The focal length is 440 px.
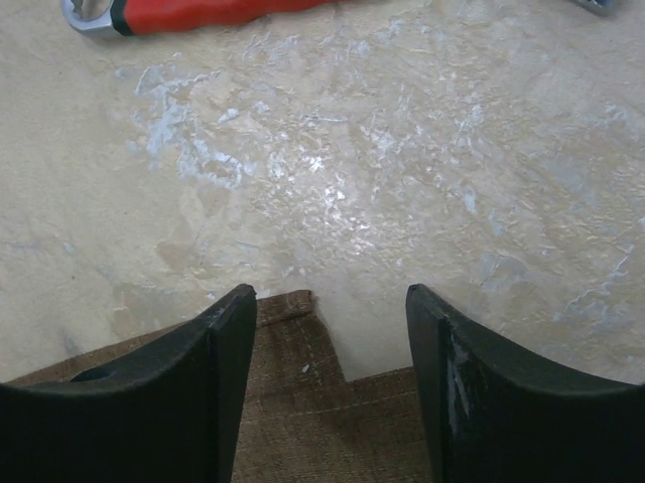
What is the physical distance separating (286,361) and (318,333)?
1.6 cm

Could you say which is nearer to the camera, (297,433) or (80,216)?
(297,433)

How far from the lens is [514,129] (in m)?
0.147

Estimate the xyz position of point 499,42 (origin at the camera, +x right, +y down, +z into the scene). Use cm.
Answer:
(6.1, -6.9, 15.0)

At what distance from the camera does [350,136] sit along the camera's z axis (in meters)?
0.162

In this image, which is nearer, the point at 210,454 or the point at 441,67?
the point at 210,454

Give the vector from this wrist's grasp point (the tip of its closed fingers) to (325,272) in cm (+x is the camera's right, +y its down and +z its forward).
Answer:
(-0.2, -0.6, 1.3)

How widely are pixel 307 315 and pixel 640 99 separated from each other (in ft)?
0.435

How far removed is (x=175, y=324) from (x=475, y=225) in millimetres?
121

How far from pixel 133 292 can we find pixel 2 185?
0.087 m

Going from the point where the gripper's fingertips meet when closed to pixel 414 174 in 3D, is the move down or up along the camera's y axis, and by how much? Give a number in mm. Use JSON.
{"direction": "up", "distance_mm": 41}

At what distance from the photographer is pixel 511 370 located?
7.5 cm

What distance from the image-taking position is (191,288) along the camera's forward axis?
17.6 cm

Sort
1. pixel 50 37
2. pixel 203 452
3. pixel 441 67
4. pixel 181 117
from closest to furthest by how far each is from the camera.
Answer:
pixel 203 452 → pixel 441 67 → pixel 181 117 → pixel 50 37

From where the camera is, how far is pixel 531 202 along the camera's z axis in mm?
144

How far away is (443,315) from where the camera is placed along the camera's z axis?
4.29 inches

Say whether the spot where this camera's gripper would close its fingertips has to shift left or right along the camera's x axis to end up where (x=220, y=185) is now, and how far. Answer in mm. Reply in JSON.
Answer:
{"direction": "left", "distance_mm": 43}

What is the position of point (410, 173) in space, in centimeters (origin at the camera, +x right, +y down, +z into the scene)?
(3.1, -2.4, 15.5)

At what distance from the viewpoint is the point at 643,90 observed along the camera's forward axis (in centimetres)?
13.7

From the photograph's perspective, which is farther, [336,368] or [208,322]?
[336,368]

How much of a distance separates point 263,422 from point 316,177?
94 mm

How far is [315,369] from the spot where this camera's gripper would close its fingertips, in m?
0.032

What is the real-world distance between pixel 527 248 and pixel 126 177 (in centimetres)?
16.0

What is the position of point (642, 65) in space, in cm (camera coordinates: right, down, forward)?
(10.3, -5.7, 13.7)

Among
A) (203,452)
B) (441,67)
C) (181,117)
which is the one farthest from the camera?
(181,117)

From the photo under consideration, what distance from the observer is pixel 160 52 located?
186mm

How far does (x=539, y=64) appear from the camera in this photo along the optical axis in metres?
0.146
